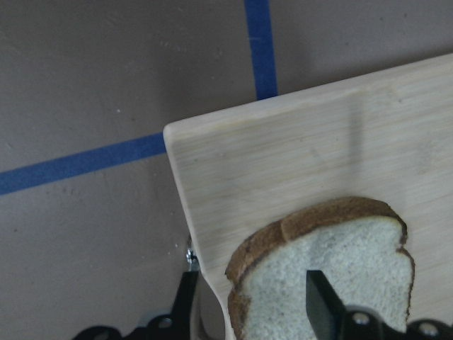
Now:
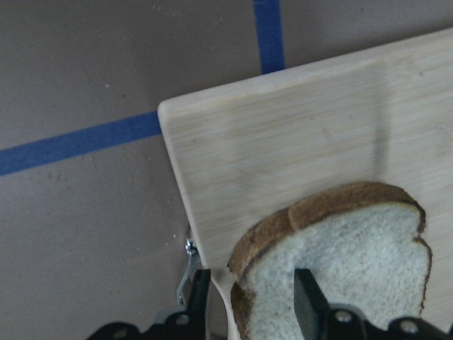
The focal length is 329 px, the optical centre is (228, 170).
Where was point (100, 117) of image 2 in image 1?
[112, 138]
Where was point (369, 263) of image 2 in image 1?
[356, 272]
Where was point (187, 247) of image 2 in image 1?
[187, 256]
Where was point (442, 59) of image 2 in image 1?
[419, 88]
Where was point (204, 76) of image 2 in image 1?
[205, 102]
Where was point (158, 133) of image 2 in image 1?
[164, 152]
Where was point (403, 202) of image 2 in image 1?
[386, 216]
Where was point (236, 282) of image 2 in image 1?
[232, 289]
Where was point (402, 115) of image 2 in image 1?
[384, 137]
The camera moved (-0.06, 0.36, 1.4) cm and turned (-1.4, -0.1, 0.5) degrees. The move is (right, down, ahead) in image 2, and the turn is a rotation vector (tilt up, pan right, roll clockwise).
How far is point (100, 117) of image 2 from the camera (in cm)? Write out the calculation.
In image 1: (112, 138)
Lens distortion: small
Without the rotation = (112, 138) rotated by (1.4, 0.1, -0.5) degrees = (112, 131)
Parallax in y = 131 - 117 = 14 px
Pixels from centre = 131 - 170 = -39 px
Depth = (focal length · move down - pixels from centre · move ahead) / parallax = (329 · 0.36 - (-39) · 1.4) / 14 = (118.44 - (-54.6)) / 14 = 173.04 / 14 = 12.4 cm
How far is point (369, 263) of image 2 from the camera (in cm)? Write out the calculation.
In image 1: (356, 272)
Lens distortion: small
Without the rotation = (356, 272) rotated by (1.4, 0.1, -0.5) degrees = (357, 262)
Parallax in x = 357 - 369 = -12 px
Pixels from centre = 357 - 228 = 129 px
Depth = (focal length · move right - pixels from centre · move ahead) / parallax = (329 · (-0.06) - 129 · 1.4) / (-12) = (-19.74 - 180.6) / (-12) = -200.34 / (-12) = 16.7 cm
